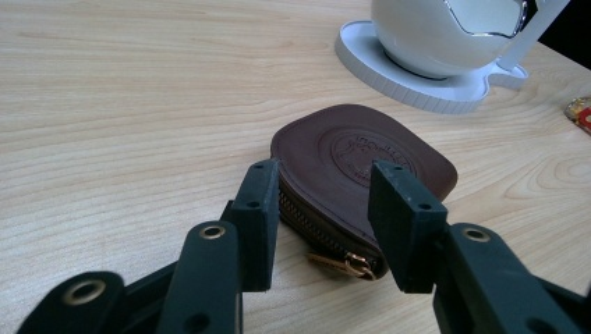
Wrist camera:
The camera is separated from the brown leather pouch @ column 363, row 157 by 16.2 cm.
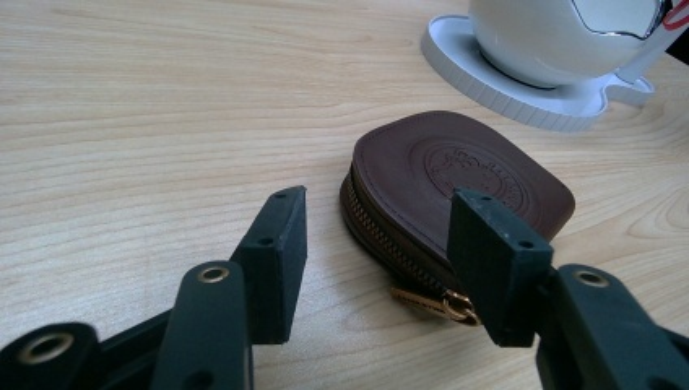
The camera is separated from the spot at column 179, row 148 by 16.2 cm.
